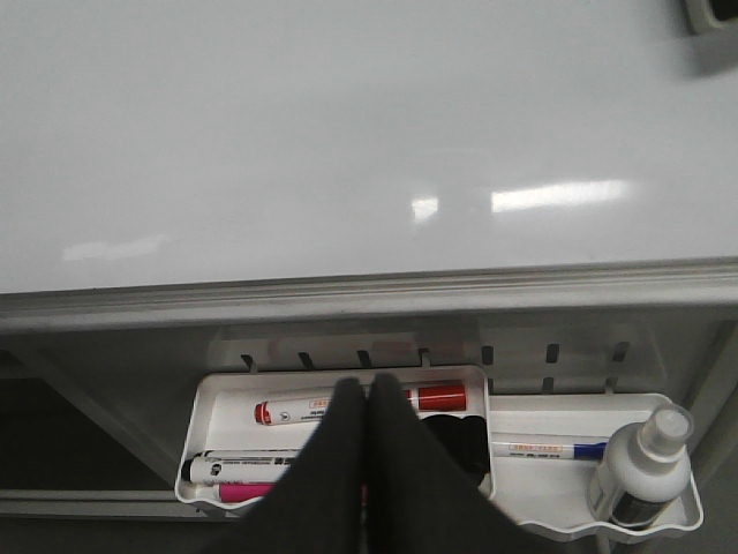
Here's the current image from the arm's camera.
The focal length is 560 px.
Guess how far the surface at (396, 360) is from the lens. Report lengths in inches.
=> ~15 inches.
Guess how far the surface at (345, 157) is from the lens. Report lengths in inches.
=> ~9 inches.
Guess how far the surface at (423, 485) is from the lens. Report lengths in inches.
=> ~3 inches.
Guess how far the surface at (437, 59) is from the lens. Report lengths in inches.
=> ~9 inches.
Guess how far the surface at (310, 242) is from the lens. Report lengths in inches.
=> ~10 inches.
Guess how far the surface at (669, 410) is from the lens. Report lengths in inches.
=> ~10 inches.
